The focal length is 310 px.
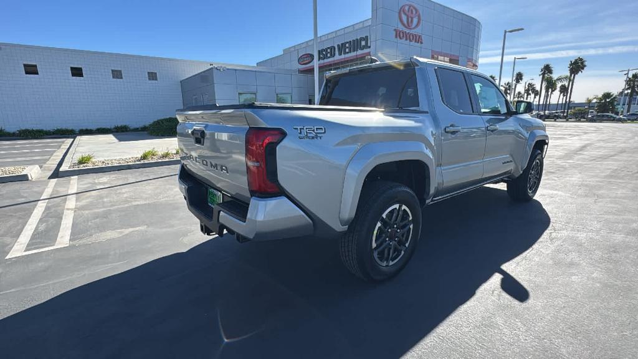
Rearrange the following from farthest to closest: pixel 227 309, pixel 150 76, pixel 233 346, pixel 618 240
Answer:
pixel 150 76, pixel 618 240, pixel 227 309, pixel 233 346

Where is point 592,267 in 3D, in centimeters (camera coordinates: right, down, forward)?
(261, 84, 295)

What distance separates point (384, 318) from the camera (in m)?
2.28

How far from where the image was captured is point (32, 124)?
864 inches

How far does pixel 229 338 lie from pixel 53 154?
1312cm

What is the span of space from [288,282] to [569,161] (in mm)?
10187

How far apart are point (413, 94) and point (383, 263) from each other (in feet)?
5.74

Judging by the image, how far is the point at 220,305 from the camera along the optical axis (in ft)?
8.01

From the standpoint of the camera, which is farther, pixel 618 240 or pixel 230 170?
pixel 618 240

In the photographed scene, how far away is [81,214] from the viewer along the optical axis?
4.64 m

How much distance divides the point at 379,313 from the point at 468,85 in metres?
2.97

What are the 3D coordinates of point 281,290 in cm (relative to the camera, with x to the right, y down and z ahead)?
(-32, 95, 265)

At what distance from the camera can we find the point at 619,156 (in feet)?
33.0

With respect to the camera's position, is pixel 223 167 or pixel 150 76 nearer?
pixel 223 167

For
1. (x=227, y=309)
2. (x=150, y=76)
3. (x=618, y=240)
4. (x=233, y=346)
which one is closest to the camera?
(x=233, y=346)

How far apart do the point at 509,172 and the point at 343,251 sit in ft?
10.6

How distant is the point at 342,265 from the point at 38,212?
484cm

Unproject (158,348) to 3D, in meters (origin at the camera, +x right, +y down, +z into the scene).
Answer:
(-1.05, 1.10, 2.01)

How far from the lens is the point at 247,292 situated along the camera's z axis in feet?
8.59

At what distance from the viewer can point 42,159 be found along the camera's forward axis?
10.1 m

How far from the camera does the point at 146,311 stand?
2381 millimetres

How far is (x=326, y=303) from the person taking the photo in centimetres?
246
